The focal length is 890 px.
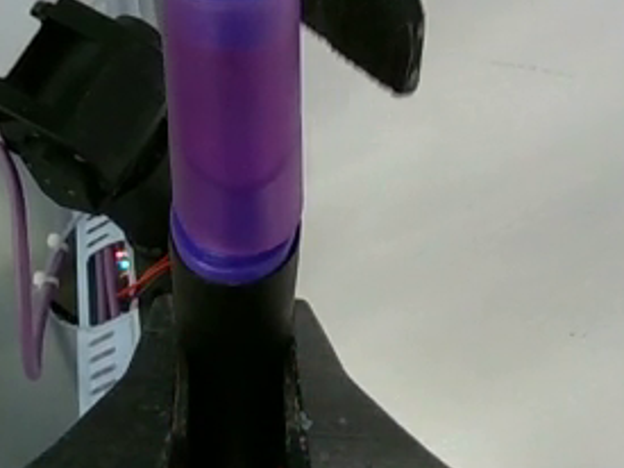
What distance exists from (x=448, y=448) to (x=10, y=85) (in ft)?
0.83

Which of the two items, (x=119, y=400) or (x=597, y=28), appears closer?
(x=119, y=400)

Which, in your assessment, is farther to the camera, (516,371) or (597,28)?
(597,28)

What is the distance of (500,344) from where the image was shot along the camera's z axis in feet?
1.30

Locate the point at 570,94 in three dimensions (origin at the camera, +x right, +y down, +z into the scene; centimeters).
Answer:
(12.9, -7.0, 44.9)

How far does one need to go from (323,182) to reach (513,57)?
122 millimetres

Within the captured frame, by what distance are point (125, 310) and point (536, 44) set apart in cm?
27.2

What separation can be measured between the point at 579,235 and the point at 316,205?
0.14 m

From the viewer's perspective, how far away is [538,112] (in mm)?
452

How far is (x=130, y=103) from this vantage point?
0.42 m

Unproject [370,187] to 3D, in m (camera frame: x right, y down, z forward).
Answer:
(0.031, -0.025, 0.476)

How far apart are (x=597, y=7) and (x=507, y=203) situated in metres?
0.12

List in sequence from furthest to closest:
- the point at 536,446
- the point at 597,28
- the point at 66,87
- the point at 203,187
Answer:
1. the point at 597,28
2. the point at 66,87
3. the point at 536,446
4. the point at 203,187

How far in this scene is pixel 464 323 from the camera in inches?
16.14

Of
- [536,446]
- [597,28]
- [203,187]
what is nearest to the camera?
[203,187]

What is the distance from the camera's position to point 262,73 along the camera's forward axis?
0.09 meters

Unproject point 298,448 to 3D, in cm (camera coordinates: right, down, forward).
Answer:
(-0.2, 2.2, 9.1)

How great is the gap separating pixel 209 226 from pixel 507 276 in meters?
0.33

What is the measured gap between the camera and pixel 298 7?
0.09m

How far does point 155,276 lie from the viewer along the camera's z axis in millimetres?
497

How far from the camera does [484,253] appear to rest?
0.42 meters

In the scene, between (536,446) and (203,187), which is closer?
(203,187)

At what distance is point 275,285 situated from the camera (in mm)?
110
